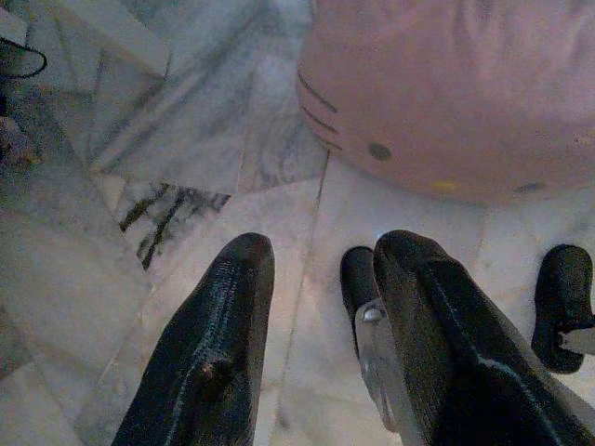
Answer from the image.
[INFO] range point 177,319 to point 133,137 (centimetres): 69.0
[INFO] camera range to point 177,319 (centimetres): 6.5
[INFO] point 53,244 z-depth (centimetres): 70.0
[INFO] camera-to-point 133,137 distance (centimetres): 67.4
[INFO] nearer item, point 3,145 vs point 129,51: point 129,51
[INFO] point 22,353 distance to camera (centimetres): 70.7
